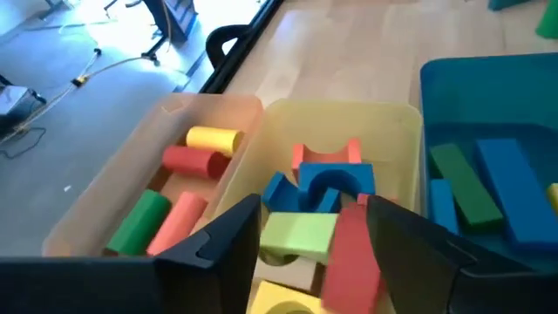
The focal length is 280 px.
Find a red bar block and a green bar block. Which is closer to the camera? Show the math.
Red bar block: pixel (202, 162), depth: about 28.3 cm
Green bar block: pixel (138, 229), depth: about 25.2 cm
Depths: 25.2 < 28.3
Closer to the camera: green bar block
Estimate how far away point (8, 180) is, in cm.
182.8
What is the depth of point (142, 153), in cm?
28.7
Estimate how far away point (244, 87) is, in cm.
39.4
